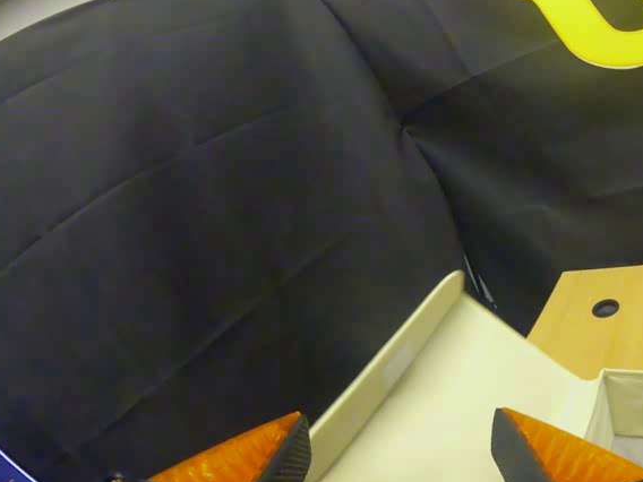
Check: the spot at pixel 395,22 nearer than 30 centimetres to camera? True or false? false
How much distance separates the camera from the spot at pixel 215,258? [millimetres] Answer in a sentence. Relative to the camera, the spot at pixel 215,258 sits at a depth of 717 millimetres.
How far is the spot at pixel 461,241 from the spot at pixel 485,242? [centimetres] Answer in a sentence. The spot at pixel 485,242 lies at a distance from the spot at pixel 461,241 of about 7.0 centimetres.
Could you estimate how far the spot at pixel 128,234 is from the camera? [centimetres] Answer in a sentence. Seen from the camera, the spot at pixel 128,234 lies at a depth of 63.5 centimetres.
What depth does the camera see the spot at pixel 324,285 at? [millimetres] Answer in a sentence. From the viewpoint of this photo, the spot at pixel 324,285 is 833 millimetres away.
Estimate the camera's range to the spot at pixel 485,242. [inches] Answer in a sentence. In camera coordinates, the spot at pixel 485,242 has a depth of 39.0 inches.
